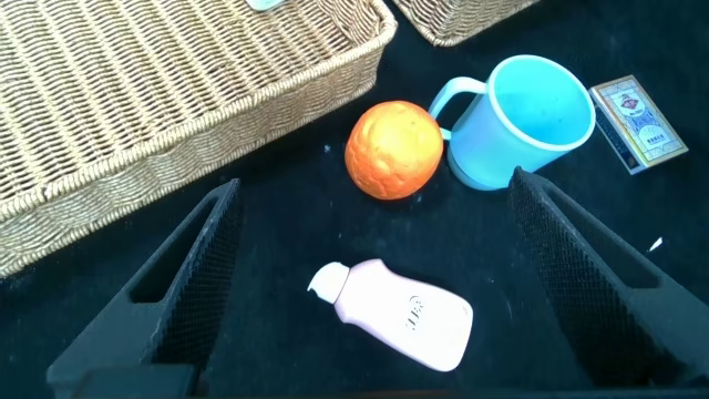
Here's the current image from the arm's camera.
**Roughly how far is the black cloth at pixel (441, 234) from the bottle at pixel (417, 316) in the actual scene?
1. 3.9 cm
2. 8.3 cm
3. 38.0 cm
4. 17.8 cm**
2. 8.3 cm

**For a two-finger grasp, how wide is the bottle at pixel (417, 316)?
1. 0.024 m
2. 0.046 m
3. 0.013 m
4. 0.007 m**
2. 0.046 m

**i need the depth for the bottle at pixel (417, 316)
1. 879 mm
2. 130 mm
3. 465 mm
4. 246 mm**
4. 246 mm

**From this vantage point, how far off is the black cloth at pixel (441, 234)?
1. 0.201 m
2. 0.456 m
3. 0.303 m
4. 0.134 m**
3. 0.303 m

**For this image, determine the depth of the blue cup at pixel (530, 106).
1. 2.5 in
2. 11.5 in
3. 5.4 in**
2. 11.5 in

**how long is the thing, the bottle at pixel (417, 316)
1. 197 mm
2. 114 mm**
2. 114 mm

